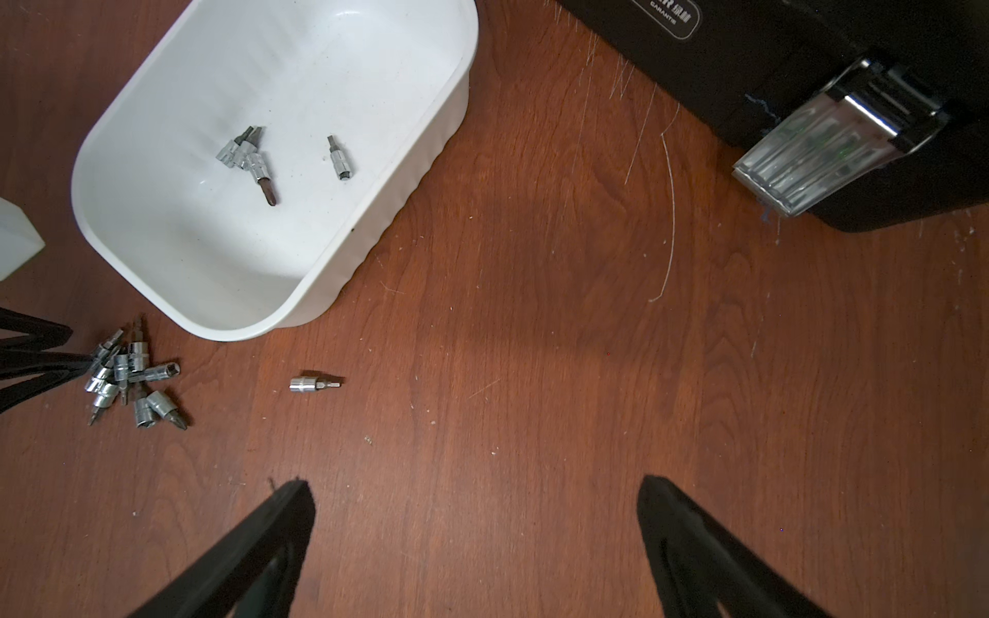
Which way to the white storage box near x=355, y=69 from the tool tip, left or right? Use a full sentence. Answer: The lateral correction needed for the white storage box near x=355, y=69 is to the left.
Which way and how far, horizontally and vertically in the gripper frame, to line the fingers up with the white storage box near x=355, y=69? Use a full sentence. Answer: The alignment correction needed for the white storage box near x=355, y=69 in the gripper frame is 3.8 inches left and 4.7 inches up.
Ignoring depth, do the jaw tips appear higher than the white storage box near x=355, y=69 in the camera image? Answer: No.
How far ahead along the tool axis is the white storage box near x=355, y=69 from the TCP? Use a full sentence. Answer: Along the gripper's pointing direction, the white storage box near x=355, y=69 lies ahead of the fingertips by 9.7 inches.
